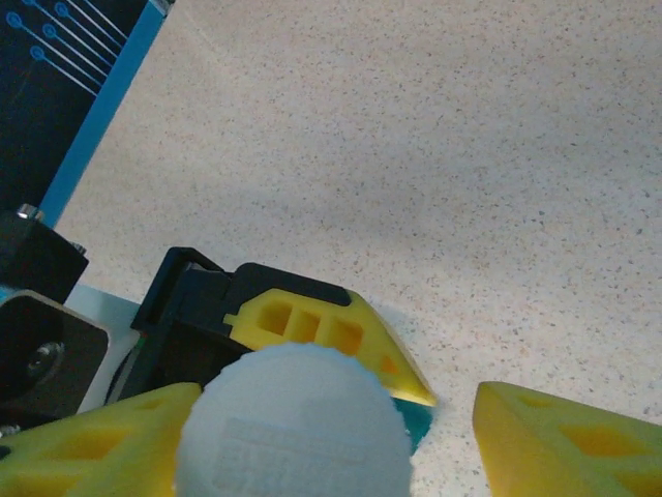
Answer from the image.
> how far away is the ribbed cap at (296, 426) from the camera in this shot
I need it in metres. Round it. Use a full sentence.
From where the picture was taken, the ribbed cap at (296, 426) is about 0.07 m away.
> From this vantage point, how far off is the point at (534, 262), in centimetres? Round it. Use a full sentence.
The point at (534, 262) is at a depth of 34 cm.
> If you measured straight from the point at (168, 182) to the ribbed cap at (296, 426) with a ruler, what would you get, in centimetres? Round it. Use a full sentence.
Measured in 3D, the distance from the point at (168, 182) to the ribbed cap at (296, 426) is 52 cm.
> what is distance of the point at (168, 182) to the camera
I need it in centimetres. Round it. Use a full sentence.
The z-distance from the camera to the point at (168, 182) is 52 cm.
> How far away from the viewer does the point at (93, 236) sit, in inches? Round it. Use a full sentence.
The point at (93, 236) sits 22 in from the camera.
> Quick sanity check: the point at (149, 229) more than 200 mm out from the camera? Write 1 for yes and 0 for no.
1
